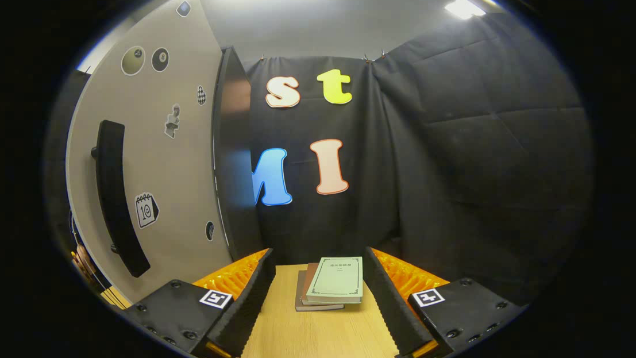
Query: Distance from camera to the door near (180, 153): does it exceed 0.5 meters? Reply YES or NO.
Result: NO.
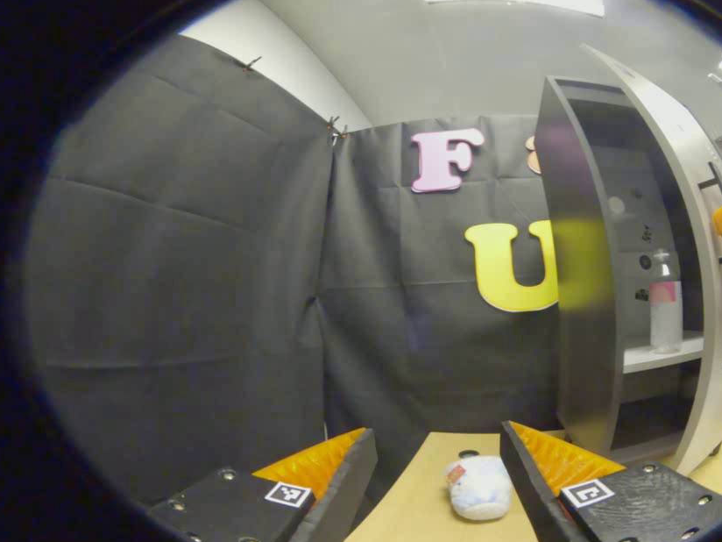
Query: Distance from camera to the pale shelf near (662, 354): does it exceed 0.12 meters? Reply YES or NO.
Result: YES.
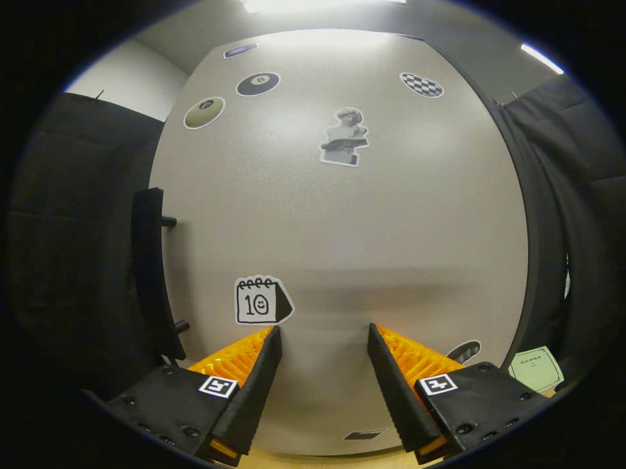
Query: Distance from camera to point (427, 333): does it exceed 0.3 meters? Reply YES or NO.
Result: NO.
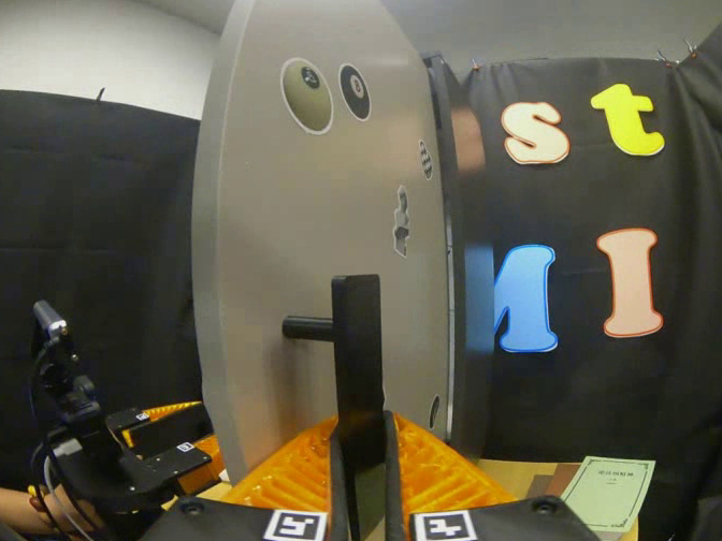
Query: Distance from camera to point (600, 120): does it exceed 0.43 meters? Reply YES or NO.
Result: YES.
